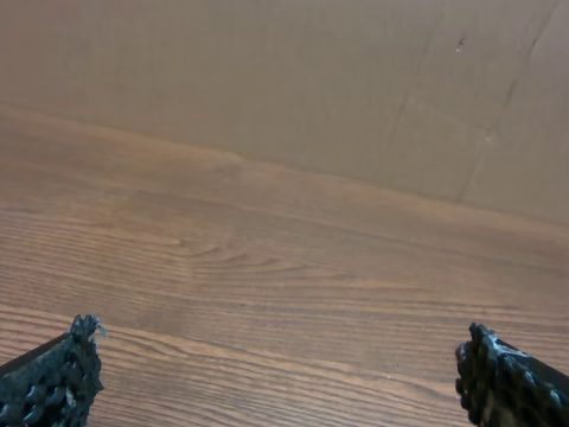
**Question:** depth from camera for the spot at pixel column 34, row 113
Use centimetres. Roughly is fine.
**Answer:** about 59cm

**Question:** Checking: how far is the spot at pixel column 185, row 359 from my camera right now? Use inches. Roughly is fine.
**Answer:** about 11in

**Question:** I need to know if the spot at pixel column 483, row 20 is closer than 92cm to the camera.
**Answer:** yes

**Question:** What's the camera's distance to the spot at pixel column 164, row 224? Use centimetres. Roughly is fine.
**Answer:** about 42cm

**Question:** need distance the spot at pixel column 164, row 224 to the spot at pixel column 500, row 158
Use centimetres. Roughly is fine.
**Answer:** about 52cm

